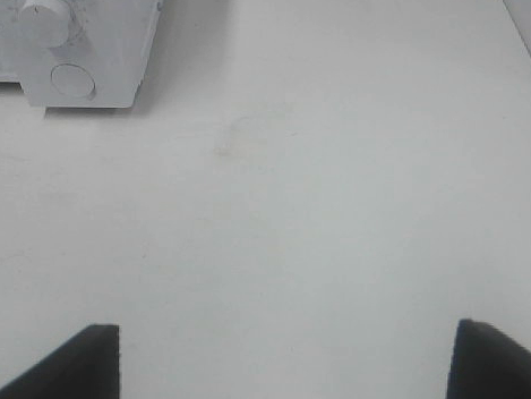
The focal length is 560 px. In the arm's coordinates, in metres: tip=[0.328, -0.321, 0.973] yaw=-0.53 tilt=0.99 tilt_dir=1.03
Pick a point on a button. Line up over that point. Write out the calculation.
Button: at (73, 79)
Where the gripper would land: below the image
Offset right in the image ~ -0.171 m
Offset up in the image ~ 0.334 m
Image right, in the arm's axes = (cos(yaw), sin(yaw)) = (cos(-0.53), sin(-0.53)) = (0.863, -0.506)
Image up, in the arm's axes = (-sin(yaw), cos(yaw)) = (0.506, 0.863)
Move = offset right * image right + offset up * image up = -0.171 * (0.863, -0.506) + 0.334 * (0.506, 0.863) = (0.021, 0.375) m
Target = tip + move = (0.328, -0.321) + (0.021, 0.375) = (0.349, 0.054) m
Distance to move = sqrt(0.021**2 + 0.375**2) = 0.376 m
Lined up before moving (within 0.02 m)? 0.376 >= 0.02, so no
